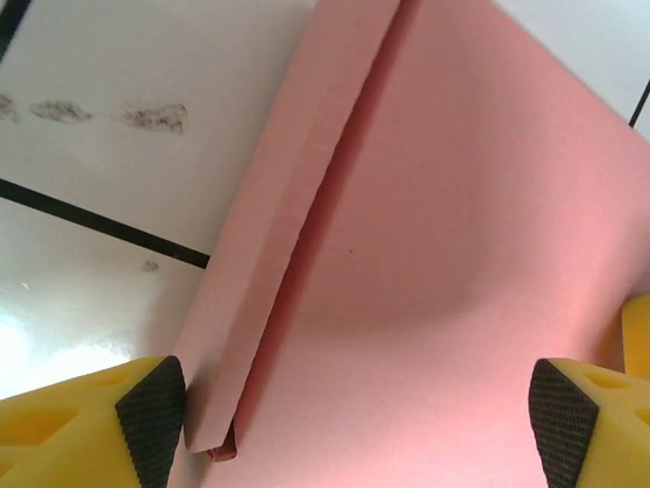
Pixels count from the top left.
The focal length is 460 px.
> From the wrist cam's point of view, where is the pink box at pixel (447, 220) relative to the gripper's aim, horizontally and vertically (cm)?
Go 2.0 cm right and 2.3 cm up.
> how much further forward from the gripper tips to the pink box at pixel (447, 220)
(Unit: cm)
About 2.5 cm along the axis.
